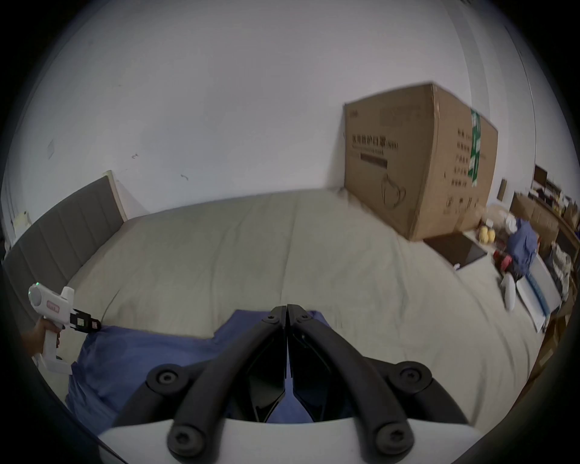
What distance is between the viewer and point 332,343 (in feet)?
0.209

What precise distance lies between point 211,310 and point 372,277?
35.8 cm

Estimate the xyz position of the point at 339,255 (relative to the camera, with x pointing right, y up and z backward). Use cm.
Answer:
(12.7, -6.1, -43.3)

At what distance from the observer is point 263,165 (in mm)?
864

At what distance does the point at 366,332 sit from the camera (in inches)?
9.75

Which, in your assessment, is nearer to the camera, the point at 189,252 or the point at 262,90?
the point at 189,252

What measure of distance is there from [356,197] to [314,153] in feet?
1.090

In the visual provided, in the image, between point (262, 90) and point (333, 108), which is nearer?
point (262, 90)

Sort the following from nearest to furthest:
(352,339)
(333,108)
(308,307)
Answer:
(352,339)
(308,307)
(333,108)

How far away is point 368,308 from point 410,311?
0.300 ft

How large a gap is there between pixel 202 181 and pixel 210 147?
0.195 meters

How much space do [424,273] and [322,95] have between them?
910mm

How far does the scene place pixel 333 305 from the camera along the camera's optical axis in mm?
305

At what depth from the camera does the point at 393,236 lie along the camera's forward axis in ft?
1.612

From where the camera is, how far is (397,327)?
24.2 cm

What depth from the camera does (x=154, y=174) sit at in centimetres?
77.3

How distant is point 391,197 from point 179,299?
2.313 feet

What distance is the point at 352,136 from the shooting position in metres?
0.749

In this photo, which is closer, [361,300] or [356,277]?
[361,300]

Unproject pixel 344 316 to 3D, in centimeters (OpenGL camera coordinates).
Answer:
(10.0, -15.4, -28.1)

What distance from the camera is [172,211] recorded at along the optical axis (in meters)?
0.817

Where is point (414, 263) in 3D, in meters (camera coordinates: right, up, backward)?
(0.328, -0.083, -0.375)

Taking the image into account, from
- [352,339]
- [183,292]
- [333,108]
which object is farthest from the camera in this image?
[333,108]
